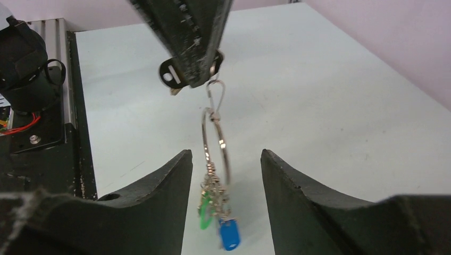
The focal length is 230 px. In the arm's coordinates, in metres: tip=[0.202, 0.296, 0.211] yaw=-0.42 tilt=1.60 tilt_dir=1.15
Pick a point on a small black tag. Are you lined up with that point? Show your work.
Small black tag: at (169, 74)
Going straight down, the gripper lands at: (214, 239)
Error right in the picture ≈ -0.043 m
Error up in the picture ≈ 0.052 m
Picture right, in the arm's axes = (cos(yaw), sin(yaw)) = (cos(-0.42), sin(-0.42)) = (0.913, -0.408)
Picture up, in the arm's axes = (-sin(yaw), cos(yaw)) = (0.408, 0.913)
Move = error right × picture right + error up × picture up = -0.043 × (0.913, -0.408) + 0.052 × (0.408, 0.913) = (-0.018, 0.065) m
Goal = tip + move = (0.202, 0.296) + (-0.018, 0.065) = (0.184, 0.361) m
Length of the move = √((-0.018)² + 0.065²) = 0.067 m
Lined up (within 0.02 m)? 0.067 ≥ 0.02, so no
